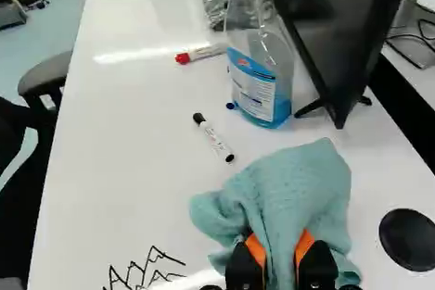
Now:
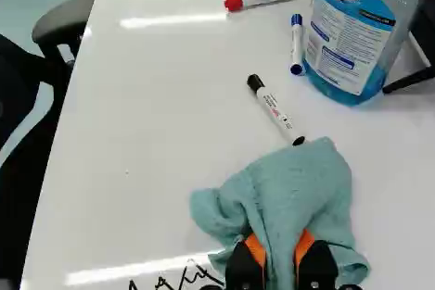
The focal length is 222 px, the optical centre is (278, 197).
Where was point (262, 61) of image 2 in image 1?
[204, 101]
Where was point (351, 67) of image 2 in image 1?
[260, 104]
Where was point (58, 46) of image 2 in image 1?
[40, 97]
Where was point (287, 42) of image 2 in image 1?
[222, 86]
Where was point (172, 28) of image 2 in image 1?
[135, 81]
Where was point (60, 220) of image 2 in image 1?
[56, 230]
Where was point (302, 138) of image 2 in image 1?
[232, 156]
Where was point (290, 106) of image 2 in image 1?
[225, 133]
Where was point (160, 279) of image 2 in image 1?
[132, 262]
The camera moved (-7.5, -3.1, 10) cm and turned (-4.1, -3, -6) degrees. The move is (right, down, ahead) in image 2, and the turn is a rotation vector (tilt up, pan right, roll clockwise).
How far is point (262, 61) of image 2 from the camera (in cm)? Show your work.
In image 1: (204, 101)
Lens distortion: small
Corrected for the turn = (204, 101) rotated by (4.1, 3, 6) degrees = (226, 76)
Disparity in x = 226 - 262 = -36 px
Pixels from centre = 226 - 278 = -52 px
Depth = (focal length · move right - pixels from centre · move ahead) / disparity = (222 · (-7.5) - (-52) · 10) / (-36) = (-1665 - (-520)) / (-36) = -1145 / (-36) = 31.8 cm
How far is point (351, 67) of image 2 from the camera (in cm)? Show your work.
In image 1: (260, 104)
Lens distortion: small
Corrected for the turn = (260, 104) rotated by (4.1, 3, 6) degrees = (282, 84)
Disparity in x = 282 - 351 = -69 px
Pixels from centre = 282 - 278 = 4 px
Depth = (focal length · move right - pixels from centre · move ahead) / disparity = (222 · (-7.5) - 4 · 10) / (-69) = (-1665 - 40) / (-69) = -1705 / (-69) = 24.7 cm
